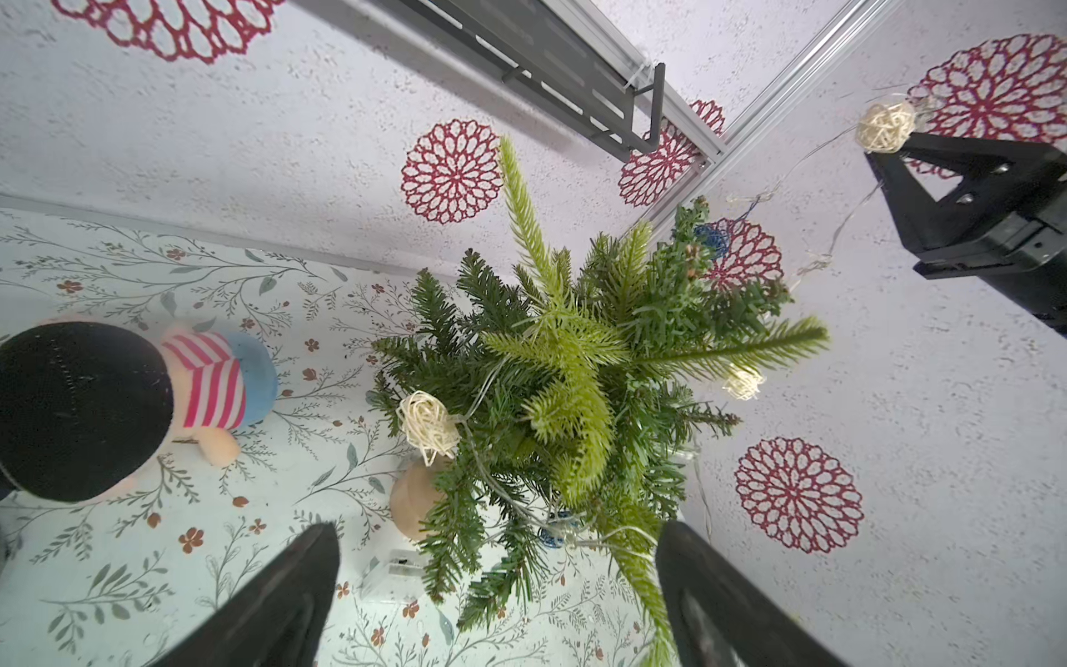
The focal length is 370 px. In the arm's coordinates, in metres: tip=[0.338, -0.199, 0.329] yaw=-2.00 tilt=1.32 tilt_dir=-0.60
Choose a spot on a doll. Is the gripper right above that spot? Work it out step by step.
Doll: pixel (116, 403)
Going straight down, the gripper lands: below the picture
Error right in the picture ≈ -0.165 m
Error up in the picture ≈ 0.117 m
Picture right, in the arm's axes = (cos(yaw), sin(yaw)) = (cos(-2.00), sin(-2.00)) = (-0.416, -0.909)
Picture up, in the arm's axes = (-sin(yaw), cos(yaw)) = (0.909, -0.416)
Move = error right * picture right + error up * picture up = -0.165 * (-0.416, -0.909) + 0.117 * (0.909, -0.416) = (0.175, 0.101) m
Goal = tip + move = (0.338, -0.199) + (0.175, 0.101) = (0.513, -0.098) m
Length of the move = sqrt(0.175^2 + 0.101^2) = 0.202 m
Lined up (within 0.02 m)? 0.202 >= 0.02, so no
